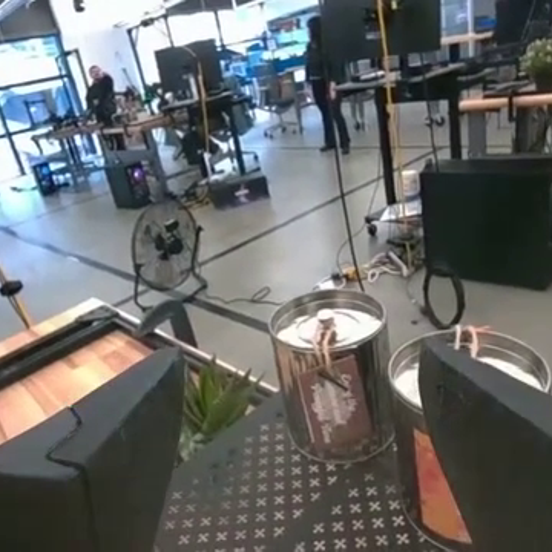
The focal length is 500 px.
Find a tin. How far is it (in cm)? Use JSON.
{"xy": [330, 339], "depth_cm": 29.4}
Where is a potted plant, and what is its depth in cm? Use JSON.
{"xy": [542, 60], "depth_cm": 216.4}
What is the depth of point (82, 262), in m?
3.903
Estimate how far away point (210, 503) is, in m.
0.314
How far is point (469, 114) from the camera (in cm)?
244.0
